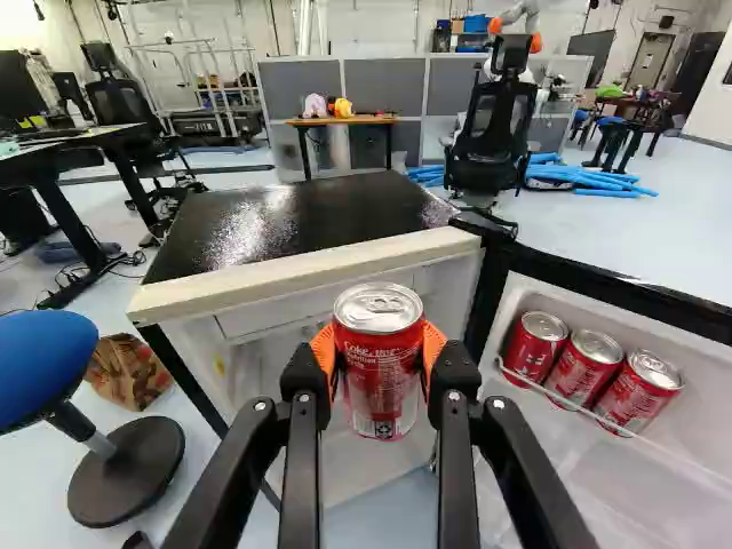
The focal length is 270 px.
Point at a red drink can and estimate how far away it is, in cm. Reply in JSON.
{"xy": [378, 315], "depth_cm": 17.0}
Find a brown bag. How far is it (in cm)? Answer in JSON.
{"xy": [126, 372], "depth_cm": 94.9}
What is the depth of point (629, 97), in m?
3.888
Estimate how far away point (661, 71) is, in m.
5.781
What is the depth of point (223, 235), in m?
0.409
